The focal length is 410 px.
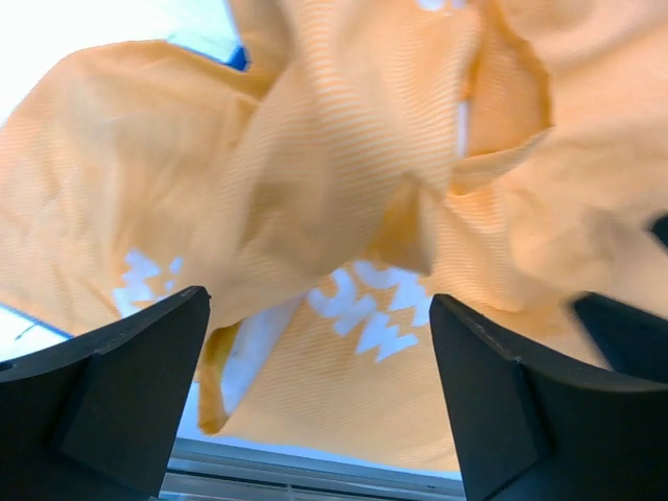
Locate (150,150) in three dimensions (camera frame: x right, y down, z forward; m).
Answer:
(-0.113, -0.064, 0.251)

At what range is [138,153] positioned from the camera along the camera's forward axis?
0.25m

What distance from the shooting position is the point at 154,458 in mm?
109

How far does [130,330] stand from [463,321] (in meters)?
0.09

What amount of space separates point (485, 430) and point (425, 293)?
113mm

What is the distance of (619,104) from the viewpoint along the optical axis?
22.7cm

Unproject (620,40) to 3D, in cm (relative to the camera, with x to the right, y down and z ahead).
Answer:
(15.2, -11.4, 21.5)

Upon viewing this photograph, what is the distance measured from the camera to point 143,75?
0.24 metres

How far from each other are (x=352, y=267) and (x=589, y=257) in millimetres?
160

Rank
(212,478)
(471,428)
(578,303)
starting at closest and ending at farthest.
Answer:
1. (471,428)
2. (578,303)
3. (212,478)

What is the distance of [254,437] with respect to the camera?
0.22 m

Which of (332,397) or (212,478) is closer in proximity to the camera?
(332,397)

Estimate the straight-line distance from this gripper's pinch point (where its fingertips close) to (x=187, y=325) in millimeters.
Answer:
45

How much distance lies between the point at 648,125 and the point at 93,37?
329mm

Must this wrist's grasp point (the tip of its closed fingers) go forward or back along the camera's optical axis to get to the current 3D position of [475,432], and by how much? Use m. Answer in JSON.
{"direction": "back", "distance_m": 0.048}

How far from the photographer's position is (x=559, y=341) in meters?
0.25

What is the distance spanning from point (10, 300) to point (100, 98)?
0.14 metres

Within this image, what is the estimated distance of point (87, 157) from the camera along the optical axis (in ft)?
0.82

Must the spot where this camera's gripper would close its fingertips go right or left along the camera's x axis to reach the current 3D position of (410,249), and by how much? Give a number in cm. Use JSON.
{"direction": "right", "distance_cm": 4.1}

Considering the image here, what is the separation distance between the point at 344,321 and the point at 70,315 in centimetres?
19.1

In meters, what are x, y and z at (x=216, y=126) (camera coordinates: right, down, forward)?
(-0.071, -0.077, 0.246)

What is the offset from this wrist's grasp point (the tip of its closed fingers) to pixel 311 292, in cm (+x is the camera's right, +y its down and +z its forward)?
(-0.5, 0.3, 5.6)

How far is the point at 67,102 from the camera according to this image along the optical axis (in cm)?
24.0

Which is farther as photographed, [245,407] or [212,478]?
[212,478]

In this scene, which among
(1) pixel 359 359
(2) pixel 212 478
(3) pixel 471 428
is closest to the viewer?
(3) pixel 471 428

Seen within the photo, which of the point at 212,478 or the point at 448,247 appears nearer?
the point at 448,247

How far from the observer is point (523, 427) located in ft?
0.25
